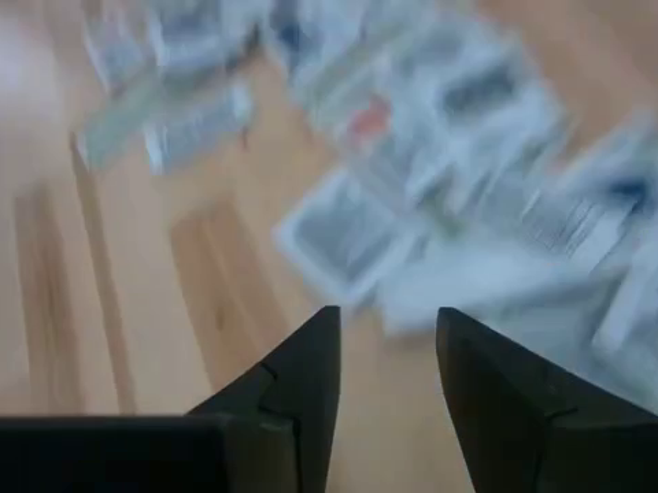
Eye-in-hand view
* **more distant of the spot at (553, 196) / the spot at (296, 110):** the spot at (296, 110)
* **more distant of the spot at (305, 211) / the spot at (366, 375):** the spot at (305, 211)
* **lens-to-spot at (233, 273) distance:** 21 cm
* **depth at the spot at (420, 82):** 21 cm
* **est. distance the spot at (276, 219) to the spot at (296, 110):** 6 cm
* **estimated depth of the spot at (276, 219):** 21 cm
